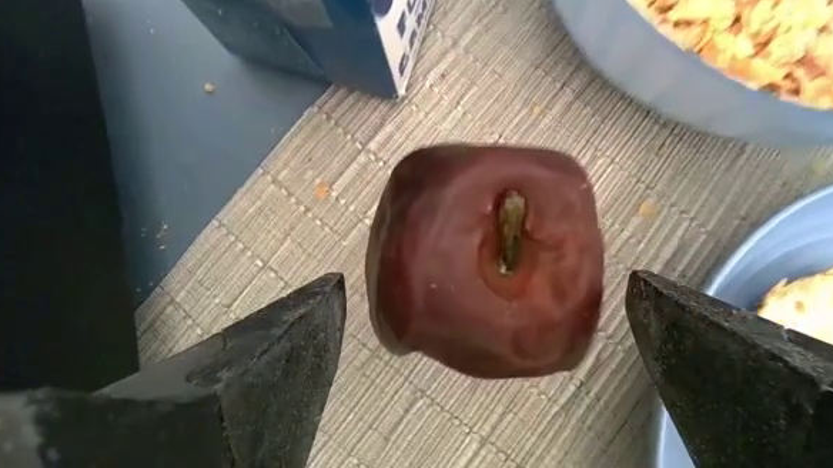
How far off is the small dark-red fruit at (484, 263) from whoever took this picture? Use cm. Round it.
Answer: I'd estimate 11 cm.
